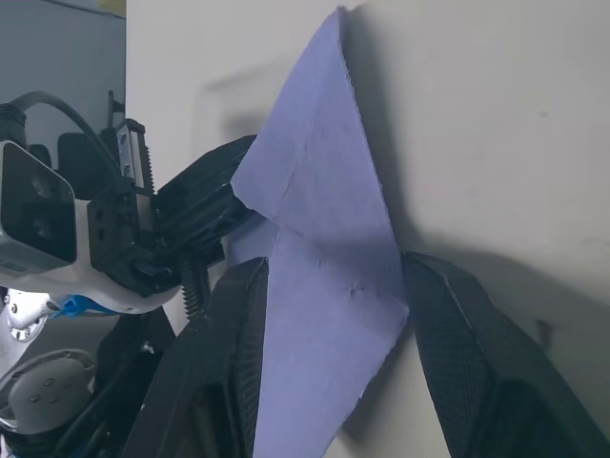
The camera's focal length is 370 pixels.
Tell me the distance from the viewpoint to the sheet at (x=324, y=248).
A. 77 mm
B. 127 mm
B.
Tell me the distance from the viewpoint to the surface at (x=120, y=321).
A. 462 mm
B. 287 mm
B.
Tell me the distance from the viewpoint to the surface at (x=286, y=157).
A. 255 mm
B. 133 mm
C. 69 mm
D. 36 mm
B.
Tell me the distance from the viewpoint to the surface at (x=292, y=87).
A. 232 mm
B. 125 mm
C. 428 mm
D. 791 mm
B.
